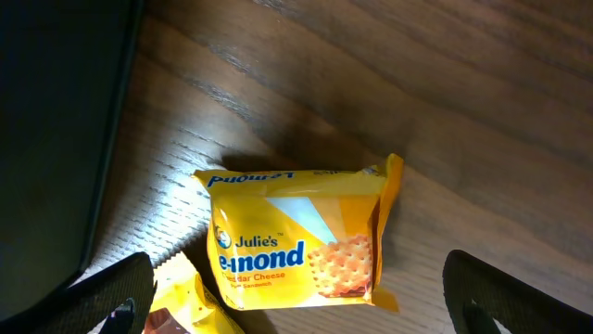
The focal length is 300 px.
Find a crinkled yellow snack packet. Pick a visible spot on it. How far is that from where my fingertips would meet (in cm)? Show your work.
Where the fingertips would meet: pixel (293, 276), depth ≈ 9.5 cm
Crinkled yellow snack packet: pixel (299, 219), depth ≈ 10.3 cm
Ahead = object depth - fingertip depth = 10.3 - 9.5 = 0.8 cm
Right of the fingertips ≈ 0.2 cm
Down from the fingertips ≈ -1.7 cm
Distance = sqrt(ahead^2 + right^2 + down^2) = sqrt(0.8^2 + 0.2^2 + (-1.7)^2) = 1.9 cm
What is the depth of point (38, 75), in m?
0.079
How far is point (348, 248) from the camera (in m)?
0.104
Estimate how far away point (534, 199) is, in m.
0.122
